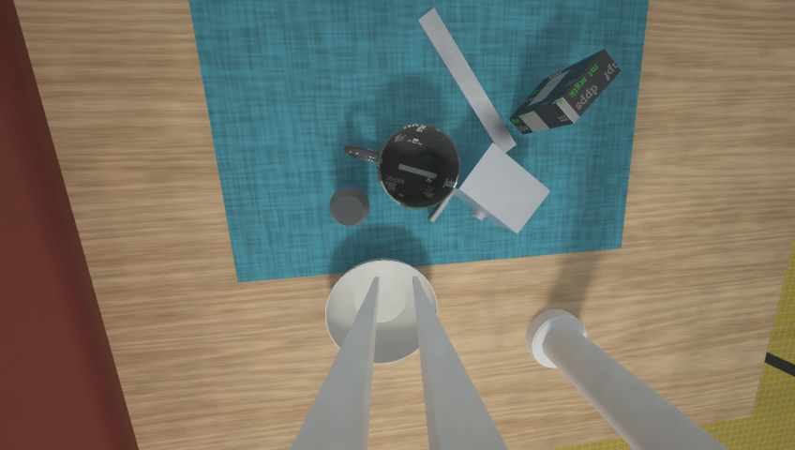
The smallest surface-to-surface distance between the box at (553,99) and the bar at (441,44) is 1.0cm.
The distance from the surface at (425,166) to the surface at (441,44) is 14.6cm.
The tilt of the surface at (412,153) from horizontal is 0°.
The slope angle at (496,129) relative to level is 0°.
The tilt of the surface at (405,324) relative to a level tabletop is 38°.
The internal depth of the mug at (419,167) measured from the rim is 7.7cm.
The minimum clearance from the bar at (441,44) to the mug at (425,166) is 7.3cm.
